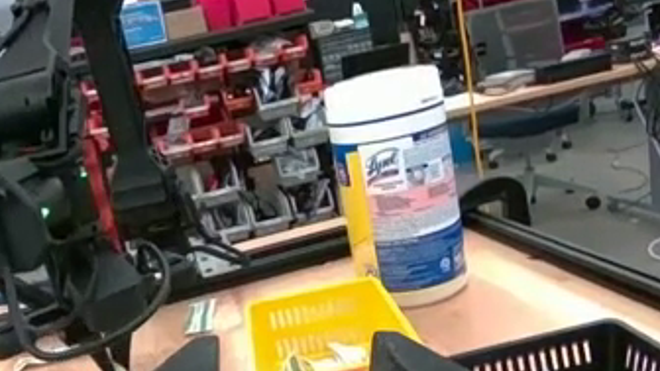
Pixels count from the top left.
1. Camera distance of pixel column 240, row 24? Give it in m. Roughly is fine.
2.26 m
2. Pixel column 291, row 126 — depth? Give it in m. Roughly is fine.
2.29 m
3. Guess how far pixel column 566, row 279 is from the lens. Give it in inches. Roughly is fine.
24 in
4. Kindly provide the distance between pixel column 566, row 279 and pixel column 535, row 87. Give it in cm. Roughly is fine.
203 cm
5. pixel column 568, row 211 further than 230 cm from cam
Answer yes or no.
yes
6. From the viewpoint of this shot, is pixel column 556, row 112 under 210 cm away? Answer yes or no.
no
